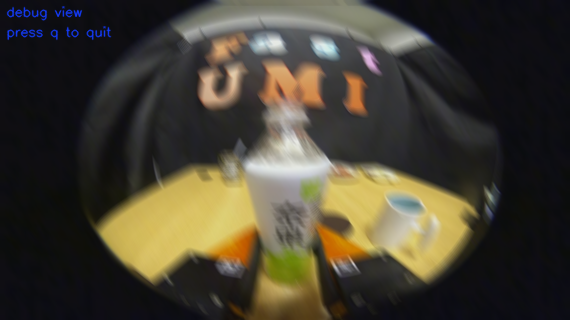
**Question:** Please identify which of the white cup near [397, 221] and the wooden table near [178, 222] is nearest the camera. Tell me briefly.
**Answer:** The white cup is closest.

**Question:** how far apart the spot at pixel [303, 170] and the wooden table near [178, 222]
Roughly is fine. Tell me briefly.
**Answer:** ~12in

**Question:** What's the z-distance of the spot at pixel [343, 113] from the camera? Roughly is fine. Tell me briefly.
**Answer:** 29in.

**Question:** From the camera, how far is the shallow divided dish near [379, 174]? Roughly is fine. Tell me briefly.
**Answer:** Its depth is about 21in.

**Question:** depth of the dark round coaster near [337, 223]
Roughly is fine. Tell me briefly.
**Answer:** It's about 10in away.

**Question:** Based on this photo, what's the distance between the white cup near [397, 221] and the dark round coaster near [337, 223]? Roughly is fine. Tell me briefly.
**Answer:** Around 5in, point to point.

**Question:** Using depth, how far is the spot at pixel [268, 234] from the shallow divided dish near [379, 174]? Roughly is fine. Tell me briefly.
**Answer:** I'd say 24in.

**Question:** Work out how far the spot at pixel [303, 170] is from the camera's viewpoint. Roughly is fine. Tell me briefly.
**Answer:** That's 3in.

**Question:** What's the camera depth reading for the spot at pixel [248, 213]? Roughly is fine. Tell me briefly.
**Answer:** The spot at pixel [248, 213] sits about 12in away.

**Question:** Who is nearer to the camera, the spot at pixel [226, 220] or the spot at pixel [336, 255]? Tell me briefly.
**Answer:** I'd say the spot at pixel [336, 255].

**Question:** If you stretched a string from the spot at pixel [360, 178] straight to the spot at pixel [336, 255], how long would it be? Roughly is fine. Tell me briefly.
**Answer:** Estimated: 20in.

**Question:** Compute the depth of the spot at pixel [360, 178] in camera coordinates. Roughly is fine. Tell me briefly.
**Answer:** The depth is 21in.

